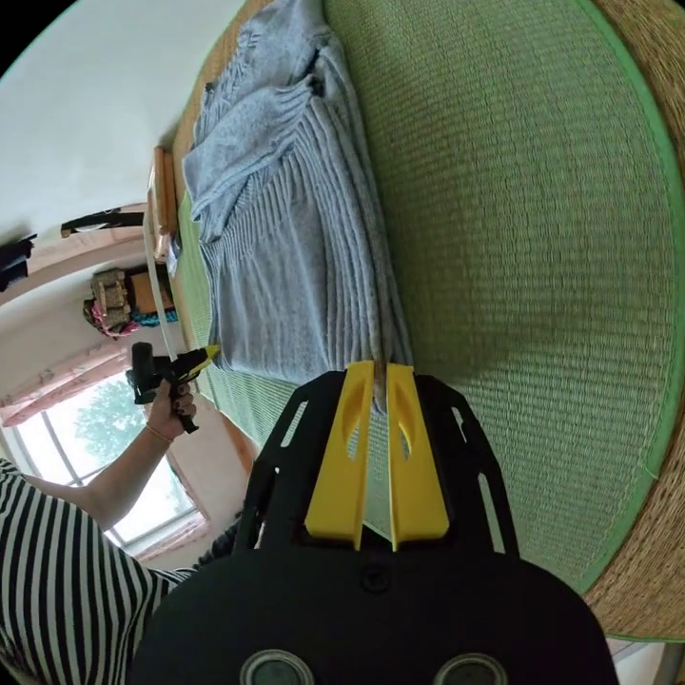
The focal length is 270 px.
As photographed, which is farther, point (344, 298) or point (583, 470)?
point (344, 298)

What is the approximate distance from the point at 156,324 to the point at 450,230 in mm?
2835

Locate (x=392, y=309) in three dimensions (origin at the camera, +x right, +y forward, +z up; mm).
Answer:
(32, 171, 22)

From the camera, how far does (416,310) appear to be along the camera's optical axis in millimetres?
172

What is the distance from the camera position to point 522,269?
0.375ft

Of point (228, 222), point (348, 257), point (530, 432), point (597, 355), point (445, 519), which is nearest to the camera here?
point (445, 519)

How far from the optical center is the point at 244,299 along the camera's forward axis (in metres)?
0.359

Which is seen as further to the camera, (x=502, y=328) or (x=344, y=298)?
(x=344, y=298)

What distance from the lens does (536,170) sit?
94mm

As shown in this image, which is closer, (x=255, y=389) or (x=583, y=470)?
(x=583, y=470)

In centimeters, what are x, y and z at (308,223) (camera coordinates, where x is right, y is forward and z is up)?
(-3.0, 21.3, 9.9)

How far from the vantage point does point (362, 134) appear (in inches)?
6.12

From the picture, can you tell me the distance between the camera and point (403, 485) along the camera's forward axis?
2.55 inches

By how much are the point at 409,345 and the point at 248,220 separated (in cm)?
26.6

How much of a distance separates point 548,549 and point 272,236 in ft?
1.240

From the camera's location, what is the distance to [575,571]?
0.098m

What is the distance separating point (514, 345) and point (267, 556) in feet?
0.475

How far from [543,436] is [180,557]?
4.411 metres

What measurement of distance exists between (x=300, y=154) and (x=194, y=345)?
33.35 inches

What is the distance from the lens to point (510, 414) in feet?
0.443

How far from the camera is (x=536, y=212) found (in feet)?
0.332

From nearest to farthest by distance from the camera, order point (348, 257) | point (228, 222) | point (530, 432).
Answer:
point (530, 432) → point (348, 257) → point (228, 222)

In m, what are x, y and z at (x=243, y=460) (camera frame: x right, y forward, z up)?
(-1.315, 3.105, -1.469)
